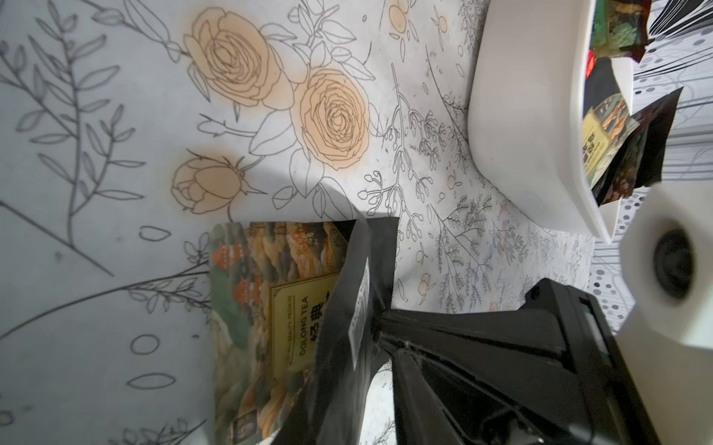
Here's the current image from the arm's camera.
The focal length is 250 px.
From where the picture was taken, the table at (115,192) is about 66 mm away.
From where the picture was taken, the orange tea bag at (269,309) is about 90 mm away.
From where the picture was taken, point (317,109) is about 102 mm away.
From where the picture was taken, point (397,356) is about 89 mm away.
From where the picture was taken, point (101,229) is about 65 mm away.
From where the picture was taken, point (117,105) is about 65 mm away.
